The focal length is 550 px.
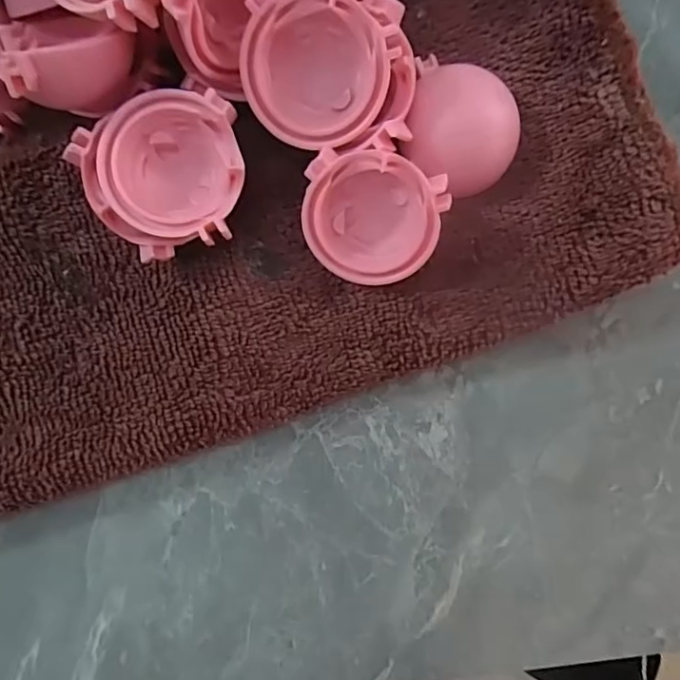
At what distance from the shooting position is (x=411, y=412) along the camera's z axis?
14.1cm

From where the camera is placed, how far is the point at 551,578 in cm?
14.1

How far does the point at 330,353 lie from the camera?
131 mm

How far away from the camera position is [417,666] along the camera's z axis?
0.464 feet

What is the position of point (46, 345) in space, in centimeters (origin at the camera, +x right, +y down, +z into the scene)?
(-7.2, 0.1, 13.2)

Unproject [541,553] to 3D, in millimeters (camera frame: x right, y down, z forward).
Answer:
(52, 55, 141)

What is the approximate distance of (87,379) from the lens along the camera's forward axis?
13.1 cm

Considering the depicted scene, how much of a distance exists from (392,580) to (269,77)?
12.4 cm

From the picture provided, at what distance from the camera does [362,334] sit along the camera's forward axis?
0.429 ft

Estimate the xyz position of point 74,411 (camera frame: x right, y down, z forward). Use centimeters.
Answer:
(-6.4, 1.7, 12.9)

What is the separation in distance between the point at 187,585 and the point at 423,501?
0.065 metres

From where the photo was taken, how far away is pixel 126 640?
14.0 cm

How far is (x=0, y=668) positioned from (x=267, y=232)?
0.136 metres

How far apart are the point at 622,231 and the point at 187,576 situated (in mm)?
134

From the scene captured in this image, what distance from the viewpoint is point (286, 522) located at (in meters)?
0.140

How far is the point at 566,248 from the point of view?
0.125m

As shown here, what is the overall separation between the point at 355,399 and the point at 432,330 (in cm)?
2.7

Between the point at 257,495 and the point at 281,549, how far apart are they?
15mm
